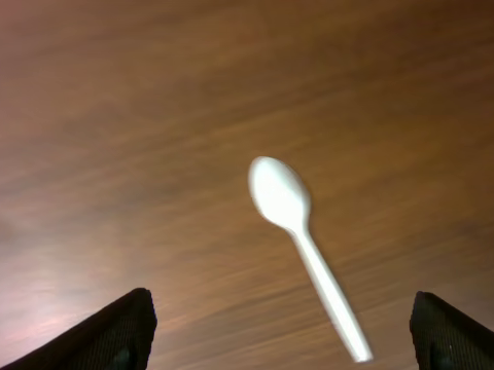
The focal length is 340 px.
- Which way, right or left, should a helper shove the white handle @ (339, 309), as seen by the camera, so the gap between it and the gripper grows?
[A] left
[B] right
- [B] right
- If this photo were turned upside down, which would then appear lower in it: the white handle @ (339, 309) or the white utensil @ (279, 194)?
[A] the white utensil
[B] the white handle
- [A] the white utensil
